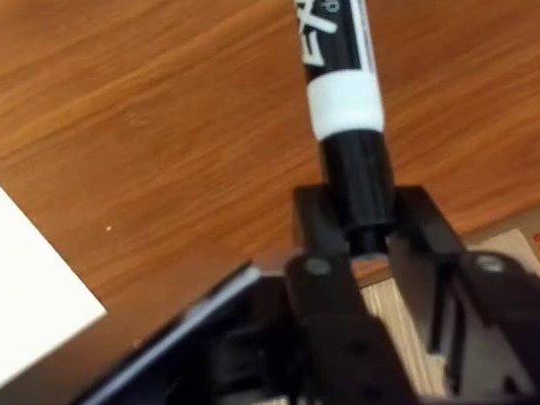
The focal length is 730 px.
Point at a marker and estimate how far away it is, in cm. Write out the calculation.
Position in the image: (334, 36)
Endpoints: (298, 33), (367, 22)
Span in the image = sqrt((367 - 298)**2 + (33 - 22)**2) = 70 px
Real span ~ 1.6 cm
Depth = focal length * real span / span in the image = 730 * 1.6 / 70 = 16.7 cm
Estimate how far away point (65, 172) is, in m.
0.367
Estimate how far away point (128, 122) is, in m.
0.354
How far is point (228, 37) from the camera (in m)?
0.331
